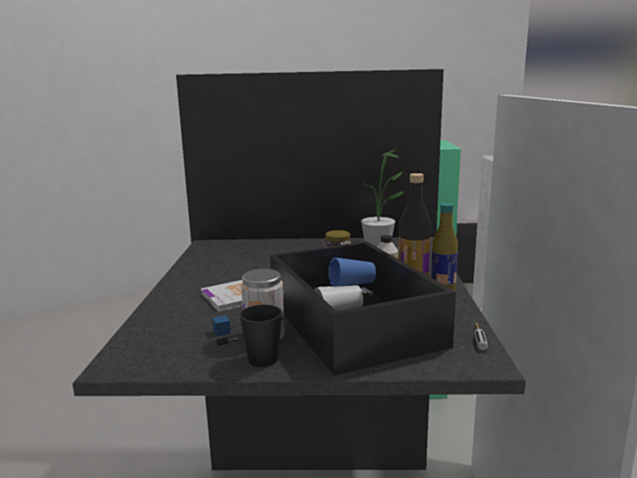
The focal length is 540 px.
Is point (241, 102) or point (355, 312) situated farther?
point (241, 102)

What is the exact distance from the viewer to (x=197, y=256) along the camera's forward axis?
5.505 ft

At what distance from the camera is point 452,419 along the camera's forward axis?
2.407 m

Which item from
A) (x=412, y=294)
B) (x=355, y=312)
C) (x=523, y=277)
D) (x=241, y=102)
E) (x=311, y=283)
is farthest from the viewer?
(x=241, y=102)

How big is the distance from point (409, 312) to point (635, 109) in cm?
53.1

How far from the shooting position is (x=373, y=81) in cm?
169.5

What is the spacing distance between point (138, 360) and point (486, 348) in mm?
685

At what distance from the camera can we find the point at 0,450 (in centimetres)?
226.4

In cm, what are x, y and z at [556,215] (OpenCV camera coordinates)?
(56.2, -5.5, 127.4)

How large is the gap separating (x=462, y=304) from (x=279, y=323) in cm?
49.5

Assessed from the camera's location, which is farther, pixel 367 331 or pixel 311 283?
pixel 311 283

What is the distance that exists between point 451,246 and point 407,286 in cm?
16.8

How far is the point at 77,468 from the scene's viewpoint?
2147mm

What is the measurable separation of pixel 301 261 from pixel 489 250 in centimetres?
80.6

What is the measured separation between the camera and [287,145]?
1757mm

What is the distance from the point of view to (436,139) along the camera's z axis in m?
1.741

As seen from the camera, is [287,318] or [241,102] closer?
[287,318]

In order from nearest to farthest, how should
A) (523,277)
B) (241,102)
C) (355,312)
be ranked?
(355,312) < (523,277) < (241,102)

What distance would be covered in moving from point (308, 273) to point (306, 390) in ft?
1.314

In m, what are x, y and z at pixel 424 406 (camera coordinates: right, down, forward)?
(0.397, 0.626, 2.021)

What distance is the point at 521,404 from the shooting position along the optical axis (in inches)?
60.48

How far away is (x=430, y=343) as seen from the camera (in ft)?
3.471

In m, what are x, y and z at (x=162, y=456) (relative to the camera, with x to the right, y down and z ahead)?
(-0.638, 0.888, 2.205)
